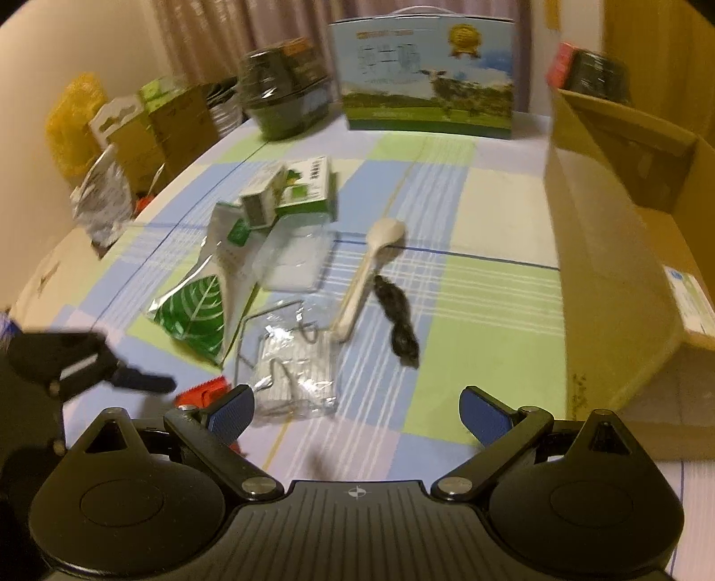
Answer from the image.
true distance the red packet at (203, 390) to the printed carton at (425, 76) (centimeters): 49.7
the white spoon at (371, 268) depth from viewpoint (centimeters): 29.1
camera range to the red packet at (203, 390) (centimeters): 22.8
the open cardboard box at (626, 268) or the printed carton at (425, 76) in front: open cardboard box
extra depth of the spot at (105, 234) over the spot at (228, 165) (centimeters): 40.0
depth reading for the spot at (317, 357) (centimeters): 24.5
